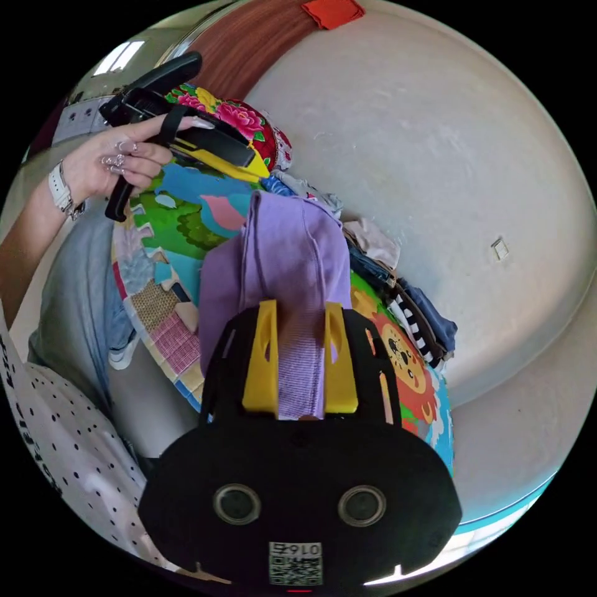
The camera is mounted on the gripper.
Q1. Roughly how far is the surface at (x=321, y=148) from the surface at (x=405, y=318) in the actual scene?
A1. 1199 mm

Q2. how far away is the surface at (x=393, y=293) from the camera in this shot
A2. 760 mm

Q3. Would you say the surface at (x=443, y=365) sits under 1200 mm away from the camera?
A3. yes

